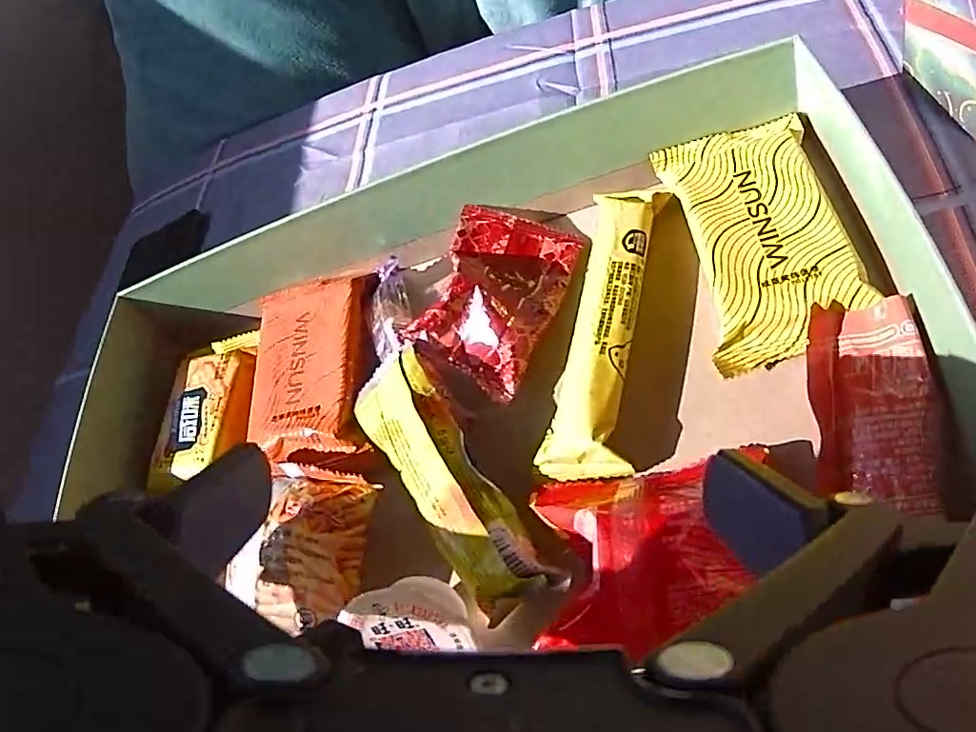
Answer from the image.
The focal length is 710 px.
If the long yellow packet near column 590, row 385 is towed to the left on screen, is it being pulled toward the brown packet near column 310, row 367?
yes
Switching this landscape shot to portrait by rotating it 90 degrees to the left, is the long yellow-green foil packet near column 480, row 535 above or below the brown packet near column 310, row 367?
above
